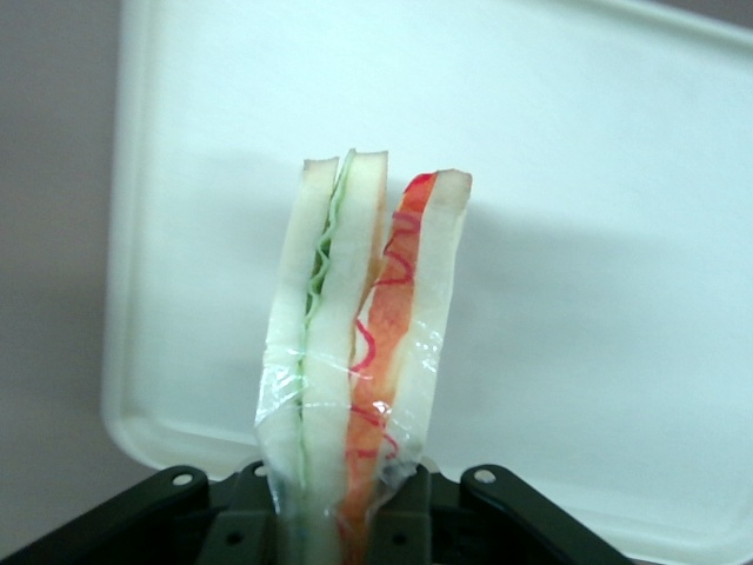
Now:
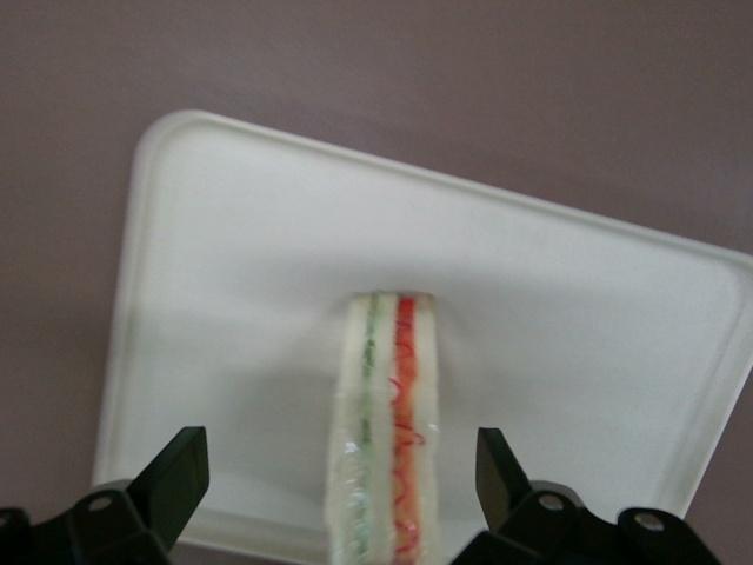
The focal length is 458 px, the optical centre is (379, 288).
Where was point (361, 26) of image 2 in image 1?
out of view
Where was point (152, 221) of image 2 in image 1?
[164, 68]
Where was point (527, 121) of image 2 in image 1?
out of view
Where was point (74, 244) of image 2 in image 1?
[61, 102]
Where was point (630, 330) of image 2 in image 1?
out of view
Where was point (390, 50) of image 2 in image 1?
out of view
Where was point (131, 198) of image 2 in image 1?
[133, 33]
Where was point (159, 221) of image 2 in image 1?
[173, 68]
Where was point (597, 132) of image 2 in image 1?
out of view
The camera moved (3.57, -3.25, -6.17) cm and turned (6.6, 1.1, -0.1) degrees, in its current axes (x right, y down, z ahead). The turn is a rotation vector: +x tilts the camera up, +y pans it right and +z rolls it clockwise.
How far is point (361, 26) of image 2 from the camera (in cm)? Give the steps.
Same point in image 1: out of view, so can't triangulate
Estimated depth ≈ 24.3 cm
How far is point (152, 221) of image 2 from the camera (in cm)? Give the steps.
Same point in image 1: (164, 68)
Lens distortion: small
Corrected for the turn = (164, 68) rotated by (-6.6, -1.1, 0.1) degrees = (164, 128)
Disparity in y = 128 − 221 = -93 px
Pixels from centre = 128 − 288 = -160 px
Depth = (focal length × move down − pixels from centre × move ahead) / disparity = (458 × (-3.25) − (-160) × (-6.17)) / (-93) = (-1488.5 − 987.2) / (-93) = -2475.7 / (-93) = 26.6 cm
